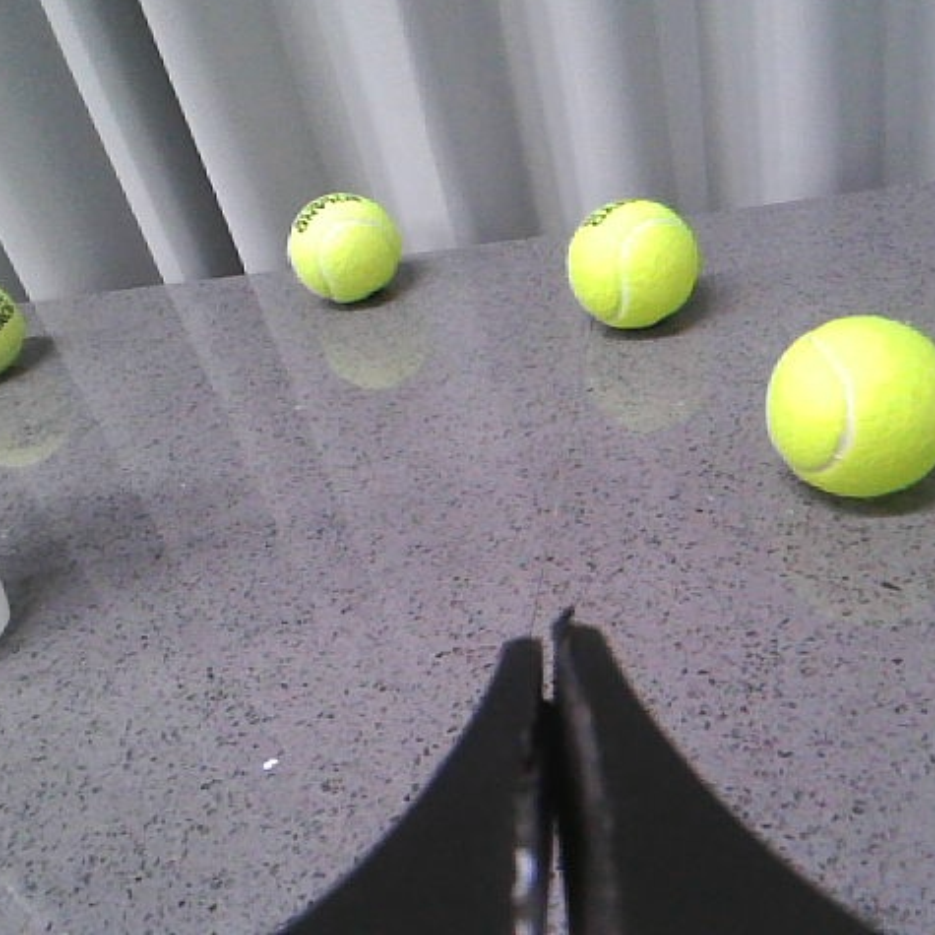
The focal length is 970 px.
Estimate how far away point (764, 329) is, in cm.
49.0
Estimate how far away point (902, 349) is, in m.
0.340
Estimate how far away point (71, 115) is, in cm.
68.9
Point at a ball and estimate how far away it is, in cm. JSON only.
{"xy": [865, 388], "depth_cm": 33.4}
